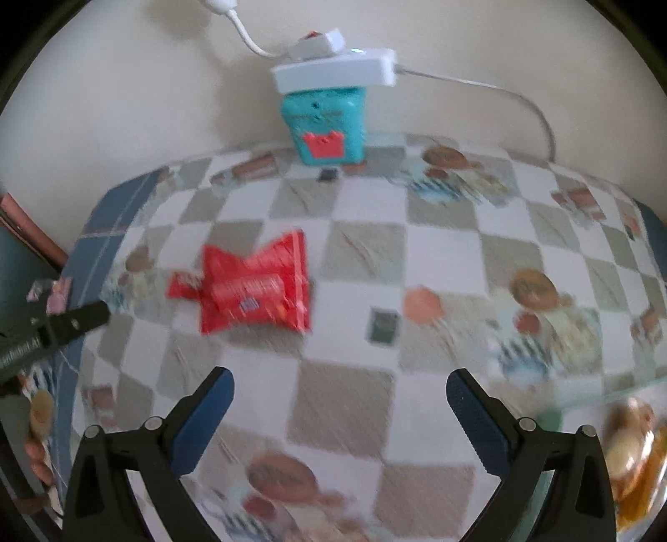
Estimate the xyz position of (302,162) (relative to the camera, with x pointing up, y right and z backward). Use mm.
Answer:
(151, -41, -266)

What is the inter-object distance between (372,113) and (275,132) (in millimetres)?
130

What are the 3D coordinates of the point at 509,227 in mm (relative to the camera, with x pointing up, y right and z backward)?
(61, 158, -192)

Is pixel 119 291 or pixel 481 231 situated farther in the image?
pixel 119 291

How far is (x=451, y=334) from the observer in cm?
16.4

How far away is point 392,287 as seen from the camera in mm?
185

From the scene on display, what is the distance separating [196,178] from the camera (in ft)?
0.958

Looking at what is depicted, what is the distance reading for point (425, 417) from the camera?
0.472ft

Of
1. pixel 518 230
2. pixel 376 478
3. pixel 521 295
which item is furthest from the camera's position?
pixel 518 230

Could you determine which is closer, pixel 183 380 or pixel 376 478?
pixel 376 478

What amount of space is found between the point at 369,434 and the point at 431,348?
0.070 metres

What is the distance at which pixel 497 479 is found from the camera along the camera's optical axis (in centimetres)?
11.4

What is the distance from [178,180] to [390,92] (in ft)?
1.023

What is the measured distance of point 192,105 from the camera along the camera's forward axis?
241 mm

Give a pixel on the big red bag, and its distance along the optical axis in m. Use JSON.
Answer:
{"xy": [254, 285], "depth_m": 0.163}

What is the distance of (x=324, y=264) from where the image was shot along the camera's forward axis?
0.202m

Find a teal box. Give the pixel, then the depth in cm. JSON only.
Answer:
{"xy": [327, 126], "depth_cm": 20.3}

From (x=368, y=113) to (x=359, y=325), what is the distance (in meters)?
0.250

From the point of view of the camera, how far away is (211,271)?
165mm

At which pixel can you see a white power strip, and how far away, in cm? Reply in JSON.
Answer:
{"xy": [334, 73], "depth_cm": 16.0}
